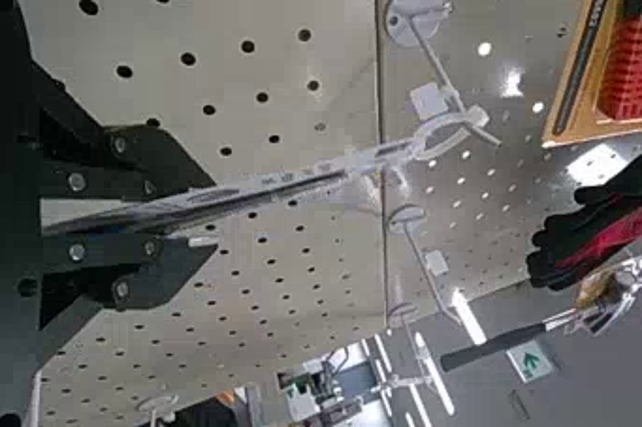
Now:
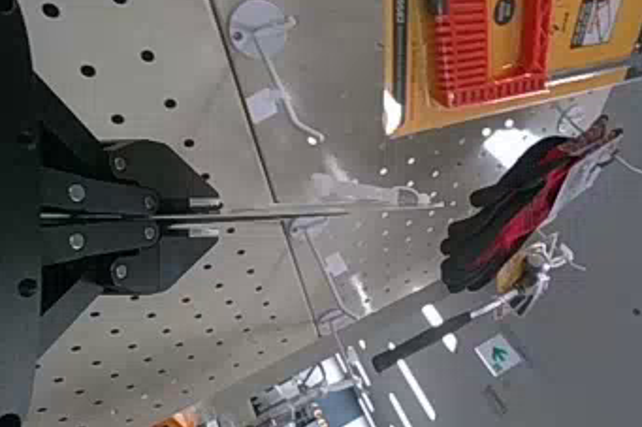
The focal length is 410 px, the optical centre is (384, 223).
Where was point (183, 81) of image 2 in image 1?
[330, 65]
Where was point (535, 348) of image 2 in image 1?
[571, 361]
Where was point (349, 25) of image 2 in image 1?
[499, 19]
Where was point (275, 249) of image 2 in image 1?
[370, 240]
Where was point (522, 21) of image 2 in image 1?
out of view
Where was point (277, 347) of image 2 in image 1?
[348, 333]
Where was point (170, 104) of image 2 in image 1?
[313, 86]
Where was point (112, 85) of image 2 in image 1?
[265, 64]
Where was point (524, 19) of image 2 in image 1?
out of view
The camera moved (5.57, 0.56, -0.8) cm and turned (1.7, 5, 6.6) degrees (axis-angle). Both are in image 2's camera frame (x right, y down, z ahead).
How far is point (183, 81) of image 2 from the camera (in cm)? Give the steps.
Same point in image 1: (330, 65)
Lens distortion: small
With the camera's turn undone = (330, 65) rotated by (-1.7, -5, -6.6) degrees = (277, 86)
Disparity in x = 277 - 183 = 94 px
Pixels from centre = 277 - 384 = -107 px
Depth = (focal length · move right - pixels from centre · move ahead) / disparity = (410 · 5.57 - (-107) · (-0.8)) / 94 = (2283.7 - 85.6) / 94 = 2198.1 / 94 = 23.4 cm
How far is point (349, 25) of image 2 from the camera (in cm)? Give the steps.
Same point in image 1: (499, 19)
Lens distortion: small
With the camera's turn undone = (499, 19) rotated by (-1.7, -5, -6.6) degrees = (437, 28)
Disparity in x = 437 - 349 = 88 px
Pixels from centre = 437 - 384 = 53 px
Depth = (focal length · move right - pixels from centre · move ahead) / disparity = (410 · 5.57 - 53 · (-0.8)) / 88 = (2283.7 - (-42.4)) / 88 = 2326.1 / 88 = 26.4 cm
